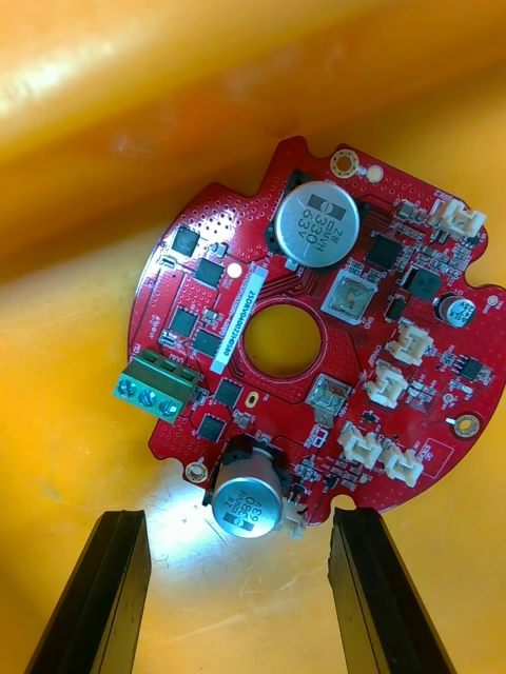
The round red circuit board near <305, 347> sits 101 millimeters from the camera.
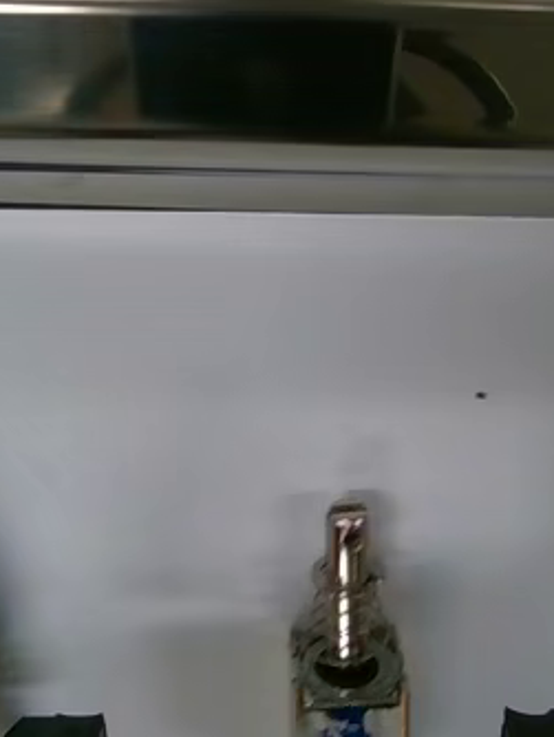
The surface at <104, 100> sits 67 millimeters from the camera.
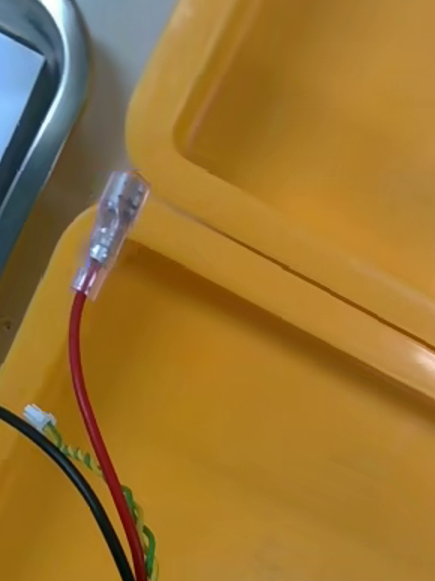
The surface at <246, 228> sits 206 millimeters from the camera.
